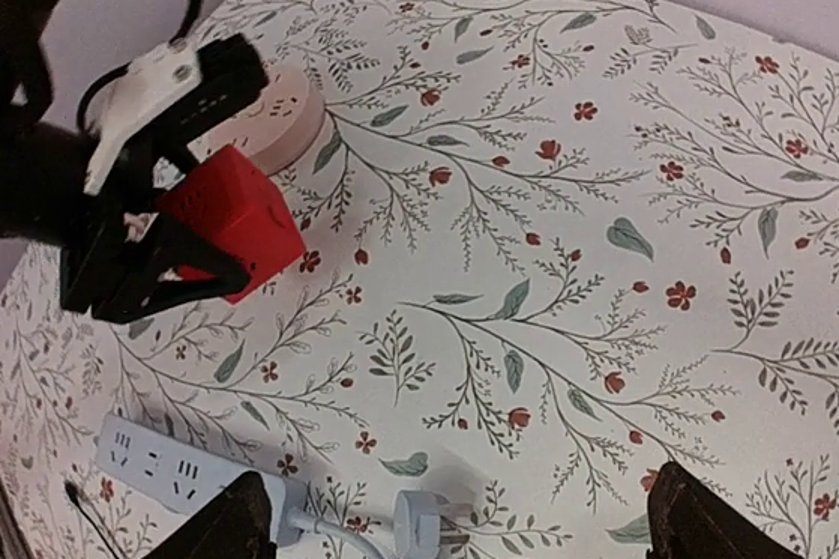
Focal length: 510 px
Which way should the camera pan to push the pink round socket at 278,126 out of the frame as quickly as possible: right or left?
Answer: right
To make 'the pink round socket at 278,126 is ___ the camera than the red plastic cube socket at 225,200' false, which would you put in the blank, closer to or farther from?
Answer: closer to
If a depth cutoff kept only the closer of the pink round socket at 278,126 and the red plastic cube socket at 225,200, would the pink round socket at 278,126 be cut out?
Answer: yes
